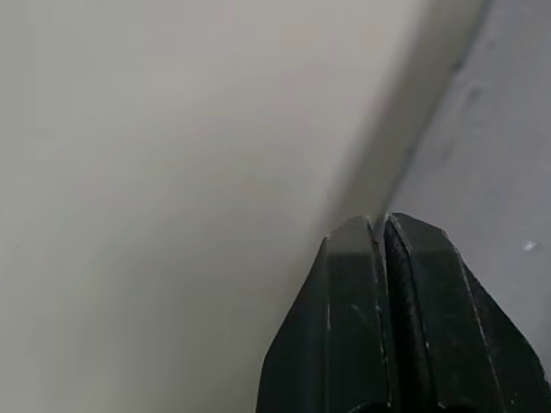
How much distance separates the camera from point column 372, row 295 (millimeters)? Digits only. 71
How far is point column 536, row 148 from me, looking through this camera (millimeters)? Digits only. 120
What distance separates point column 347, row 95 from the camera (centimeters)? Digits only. 16.3
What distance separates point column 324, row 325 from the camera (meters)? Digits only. 0.068
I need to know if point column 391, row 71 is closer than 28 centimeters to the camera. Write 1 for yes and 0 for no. 1
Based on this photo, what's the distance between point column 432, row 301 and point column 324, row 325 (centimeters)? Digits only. 1.4
